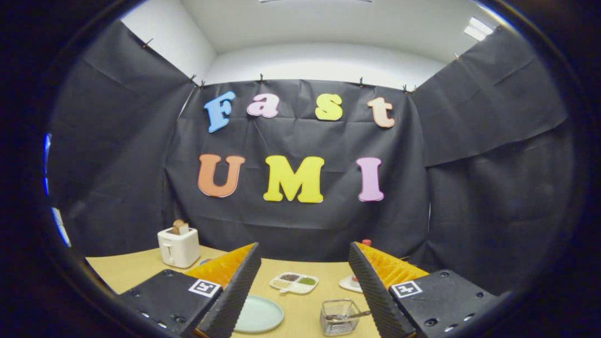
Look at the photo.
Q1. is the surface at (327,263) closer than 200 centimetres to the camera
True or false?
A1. True.

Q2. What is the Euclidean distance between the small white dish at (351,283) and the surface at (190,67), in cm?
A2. 238.9

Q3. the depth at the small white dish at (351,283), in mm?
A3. 496

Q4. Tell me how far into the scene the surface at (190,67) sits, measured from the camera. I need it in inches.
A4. 52.9

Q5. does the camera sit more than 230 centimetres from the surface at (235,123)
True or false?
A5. False.

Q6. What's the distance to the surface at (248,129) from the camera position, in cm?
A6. 116.9

